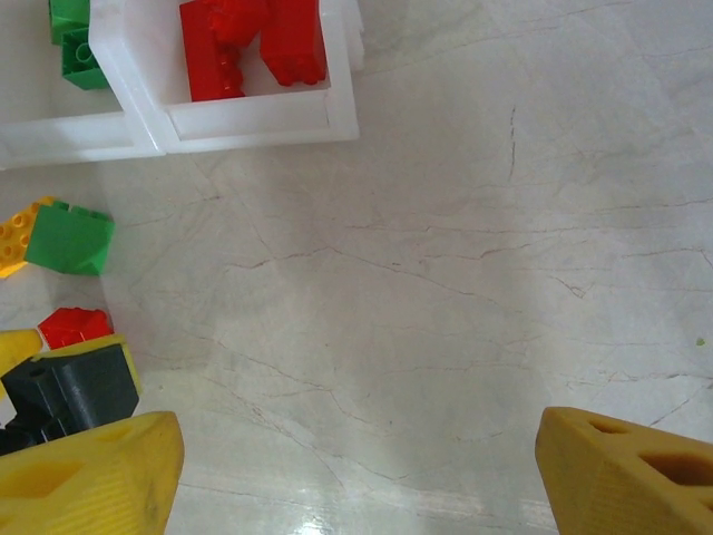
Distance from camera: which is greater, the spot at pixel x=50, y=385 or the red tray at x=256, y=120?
The red tray at x=256, y=120
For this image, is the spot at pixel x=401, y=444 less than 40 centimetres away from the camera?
Yes
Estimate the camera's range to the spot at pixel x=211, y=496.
27.3 centimetres
